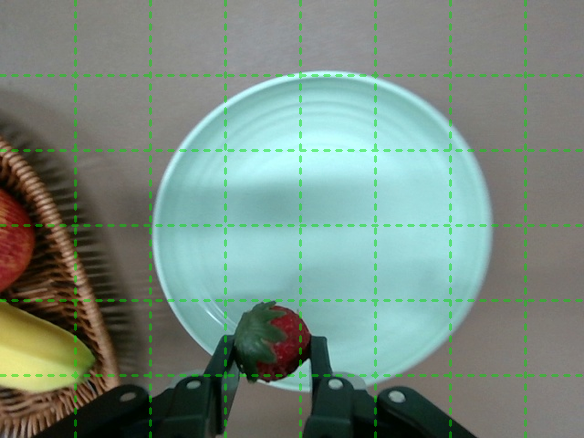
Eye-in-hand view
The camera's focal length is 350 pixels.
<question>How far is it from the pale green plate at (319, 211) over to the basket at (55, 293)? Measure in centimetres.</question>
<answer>~18.3 cm.</answer>
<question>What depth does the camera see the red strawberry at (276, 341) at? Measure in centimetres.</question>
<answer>~14.0 cm.</answer>
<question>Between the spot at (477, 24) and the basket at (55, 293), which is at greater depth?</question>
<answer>The basket at (55, 293).</answer>
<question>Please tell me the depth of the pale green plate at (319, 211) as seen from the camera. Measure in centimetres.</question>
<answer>~22.6 cm.</answer>
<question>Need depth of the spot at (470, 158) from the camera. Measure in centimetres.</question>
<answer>~19.5 cm.</answer>
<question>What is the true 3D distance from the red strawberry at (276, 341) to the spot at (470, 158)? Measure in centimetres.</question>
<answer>~14.4 cm.</answer>
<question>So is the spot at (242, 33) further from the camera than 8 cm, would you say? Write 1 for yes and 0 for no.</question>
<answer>1</answer>
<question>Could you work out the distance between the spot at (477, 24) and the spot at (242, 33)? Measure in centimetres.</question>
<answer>~13.6 cm.</answer>
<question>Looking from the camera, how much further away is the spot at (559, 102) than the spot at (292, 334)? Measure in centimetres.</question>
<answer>~6.9 cm.</answer>
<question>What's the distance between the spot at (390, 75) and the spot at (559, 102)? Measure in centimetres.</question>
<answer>~10.5 cm.</answer>
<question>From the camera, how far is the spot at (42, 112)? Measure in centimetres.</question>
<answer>~21.2 cm.</answer>
